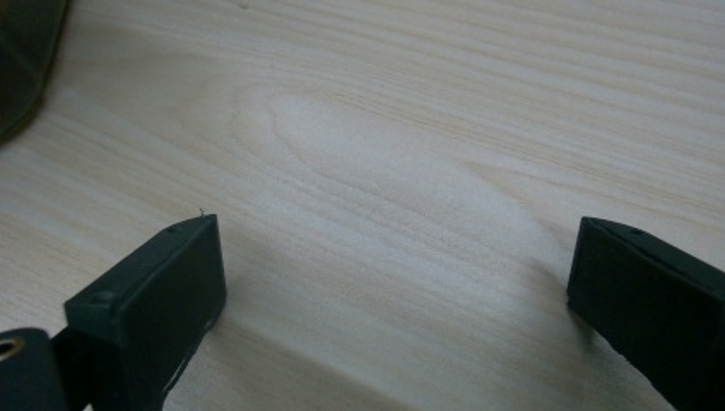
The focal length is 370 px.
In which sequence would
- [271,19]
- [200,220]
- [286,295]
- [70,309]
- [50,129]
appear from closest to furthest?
[70,309], [200,220], [286,295], [50,129], [271,19]

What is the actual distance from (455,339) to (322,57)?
109 mm

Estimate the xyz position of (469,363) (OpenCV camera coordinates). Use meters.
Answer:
(0.027, 0.039, 0.092)

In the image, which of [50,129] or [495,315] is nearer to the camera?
[495,315]

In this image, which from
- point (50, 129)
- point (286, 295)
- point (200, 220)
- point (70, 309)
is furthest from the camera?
point (50, 129)

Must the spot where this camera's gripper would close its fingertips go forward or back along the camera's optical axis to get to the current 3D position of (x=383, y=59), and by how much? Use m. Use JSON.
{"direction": "forward", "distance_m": 0.028}

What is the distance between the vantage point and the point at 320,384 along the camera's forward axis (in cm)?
9.0

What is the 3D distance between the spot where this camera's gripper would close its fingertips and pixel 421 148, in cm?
2.9

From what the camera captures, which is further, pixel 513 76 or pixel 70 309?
pixel 513 76

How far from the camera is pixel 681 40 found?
0.143 meters

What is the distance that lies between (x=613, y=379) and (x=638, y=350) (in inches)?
1.03

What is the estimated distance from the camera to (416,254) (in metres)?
0.105

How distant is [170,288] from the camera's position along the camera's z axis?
0.209ft

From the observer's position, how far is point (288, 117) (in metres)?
0.128

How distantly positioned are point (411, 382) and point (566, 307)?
0.150ft

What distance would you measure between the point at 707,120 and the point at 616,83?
0.100 feet

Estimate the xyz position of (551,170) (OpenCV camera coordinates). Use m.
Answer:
(0.060, -0.011, 0.117)

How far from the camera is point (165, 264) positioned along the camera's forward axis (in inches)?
2.47

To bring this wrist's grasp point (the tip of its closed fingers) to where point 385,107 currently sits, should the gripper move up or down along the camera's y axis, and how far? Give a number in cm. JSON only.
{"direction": "up", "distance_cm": 4.1}

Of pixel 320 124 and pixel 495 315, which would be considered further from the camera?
pixel 320 124

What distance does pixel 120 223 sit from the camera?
110mm

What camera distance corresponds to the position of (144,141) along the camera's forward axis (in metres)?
0.124

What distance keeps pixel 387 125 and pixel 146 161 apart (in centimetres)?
8.0

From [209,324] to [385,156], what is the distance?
7.0cm

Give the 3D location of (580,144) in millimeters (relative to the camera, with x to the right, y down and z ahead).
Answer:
(72, -20, 122)

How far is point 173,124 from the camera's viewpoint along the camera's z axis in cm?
12.7

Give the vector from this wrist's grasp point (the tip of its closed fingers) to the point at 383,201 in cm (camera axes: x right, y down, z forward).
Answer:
(-0.2, -0.8, 0.0)
